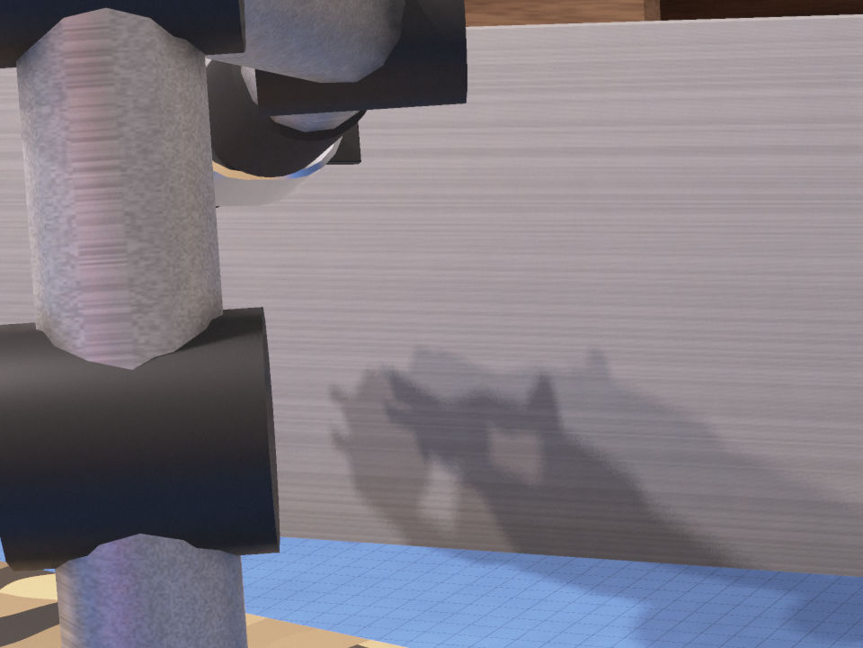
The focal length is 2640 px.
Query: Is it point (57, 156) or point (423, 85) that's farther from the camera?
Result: Point (423, 85).
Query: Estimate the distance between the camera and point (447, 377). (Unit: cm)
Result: Approx. 130.1 cm.
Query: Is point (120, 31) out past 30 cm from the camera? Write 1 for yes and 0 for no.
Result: 1
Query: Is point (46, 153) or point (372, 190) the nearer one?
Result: Point (46, 153).
